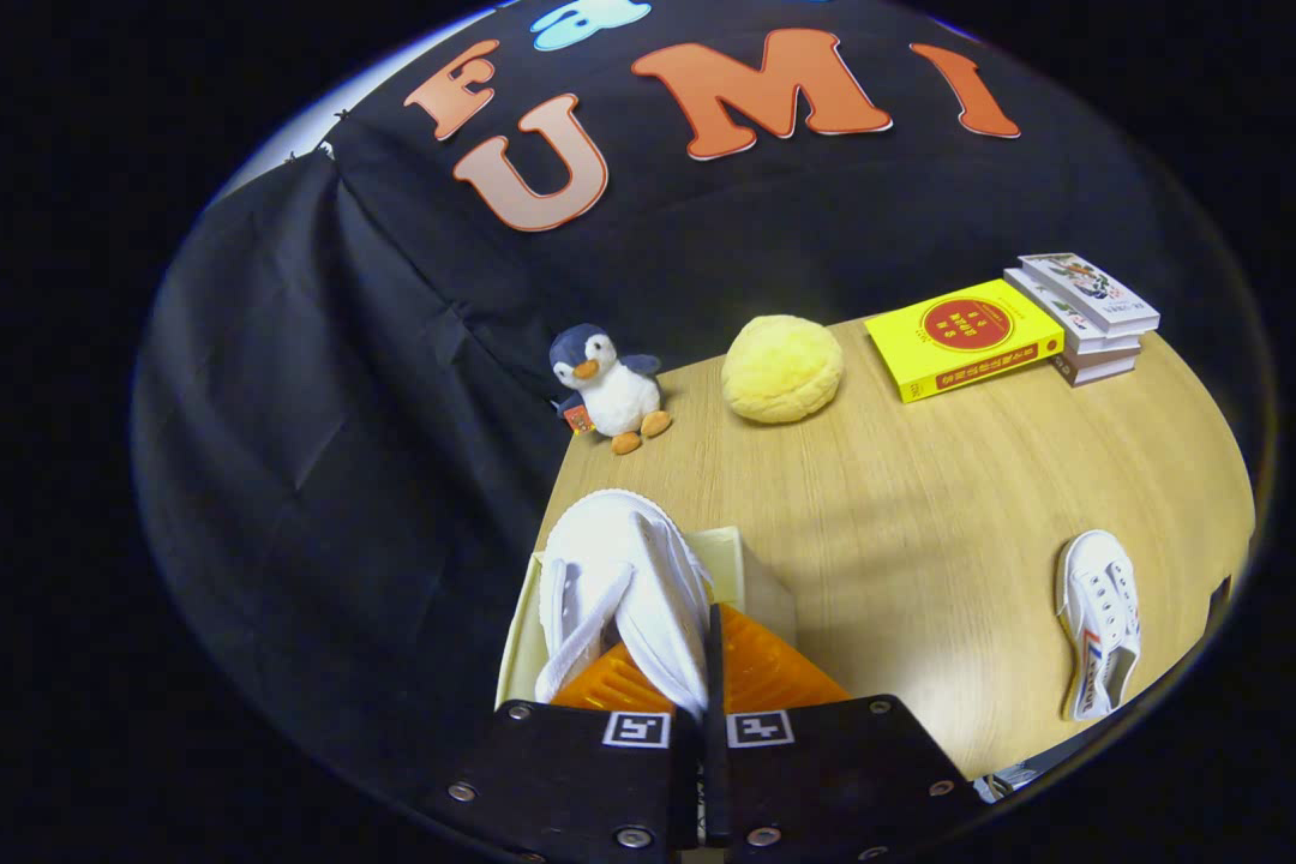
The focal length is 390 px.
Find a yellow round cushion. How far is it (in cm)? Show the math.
Position in the image: (781, 370)
Edge pixels: (721, 369), (845, 369)
Size in the image = 845 - 721 = 124 px
Real size ≈ 15.7 cm
Depth = focal length × real size / size in the image = 390 × 15.7 / 124 = 49.4 cm
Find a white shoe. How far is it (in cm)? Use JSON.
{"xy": [625, 595], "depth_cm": 11.7}
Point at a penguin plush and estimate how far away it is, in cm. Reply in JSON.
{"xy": [610, 385], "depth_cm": 55.7}
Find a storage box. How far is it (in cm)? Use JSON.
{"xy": [745, 576], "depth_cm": 22.3}
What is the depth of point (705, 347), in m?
0.783
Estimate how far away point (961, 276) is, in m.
0.535
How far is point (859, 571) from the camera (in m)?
0.348
